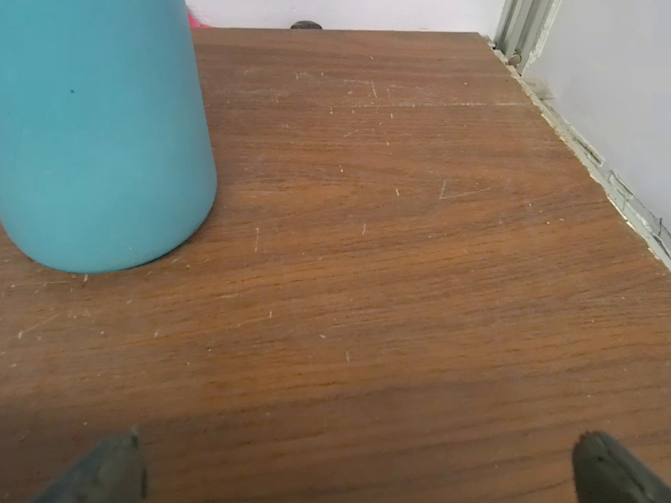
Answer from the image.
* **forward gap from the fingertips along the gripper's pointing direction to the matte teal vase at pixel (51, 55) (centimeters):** 8.2
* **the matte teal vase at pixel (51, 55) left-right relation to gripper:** left
